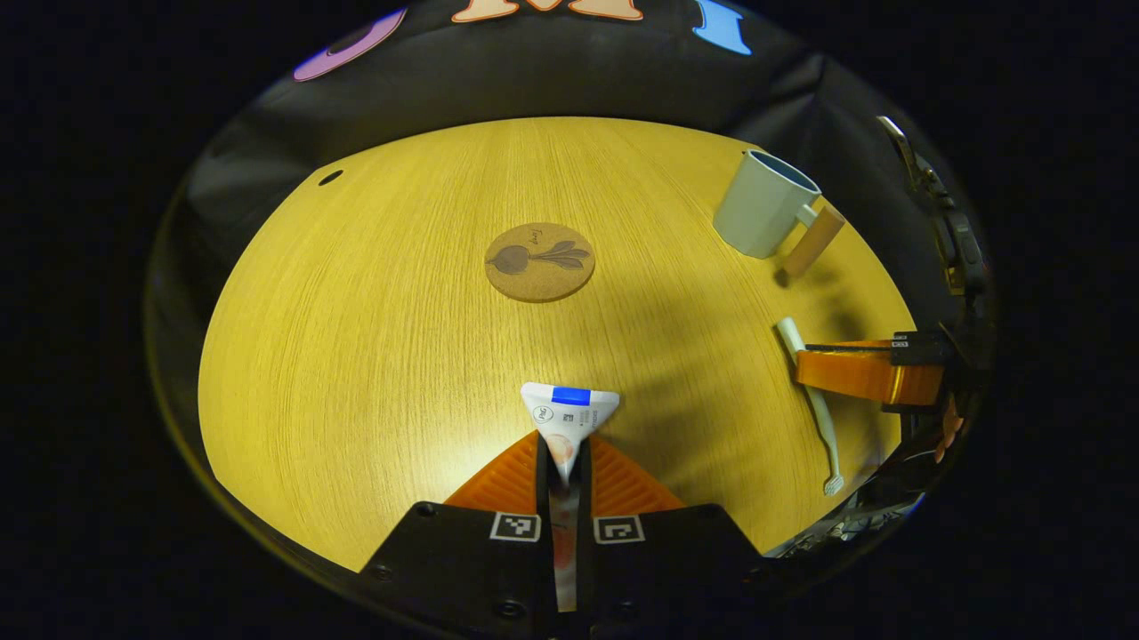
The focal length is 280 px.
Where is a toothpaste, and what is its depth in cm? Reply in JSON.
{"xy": [567, 410], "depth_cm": 13.3}
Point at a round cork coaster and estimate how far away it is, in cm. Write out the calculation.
Location: (539, 256)
Opposite edges: (485, 262), (594, 262)
Span in pixels = 594 - 485 = 109 px
Physical span ≈ 8.3 cm
Depth = focal length × physical span / span in pixels = 280 × 8.3 / 109 = 21.3 cm
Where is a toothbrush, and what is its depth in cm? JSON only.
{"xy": [788, 330], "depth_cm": 17.2}
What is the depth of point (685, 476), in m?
0.14
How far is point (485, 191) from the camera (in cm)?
26.2
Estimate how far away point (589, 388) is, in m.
0.16
